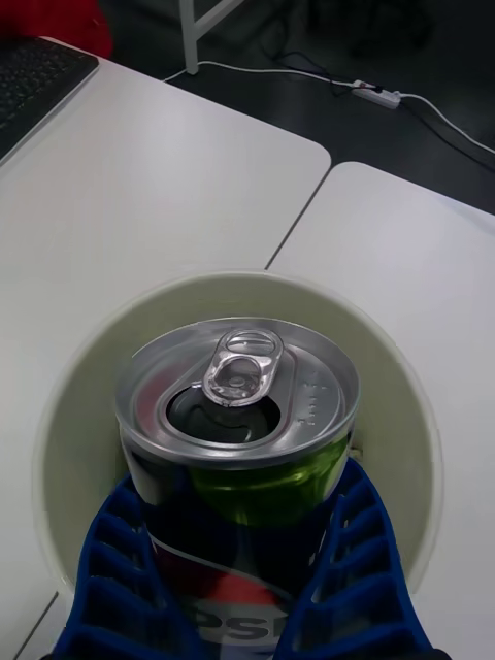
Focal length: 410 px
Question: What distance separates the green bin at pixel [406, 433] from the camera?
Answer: 22.7 cm

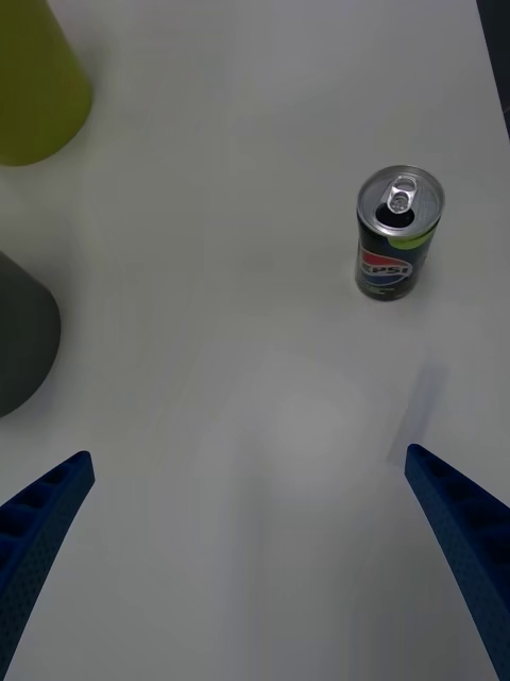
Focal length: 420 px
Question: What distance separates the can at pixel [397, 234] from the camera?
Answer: 25.1 cm

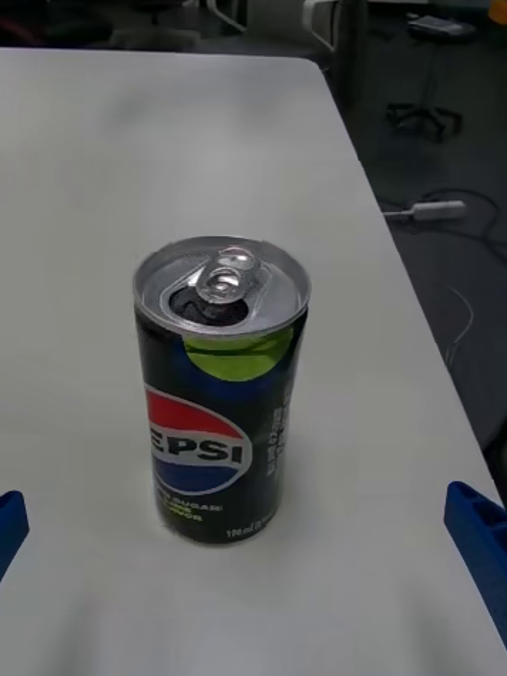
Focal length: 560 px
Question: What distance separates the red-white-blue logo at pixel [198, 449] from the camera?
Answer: 17.7 cm

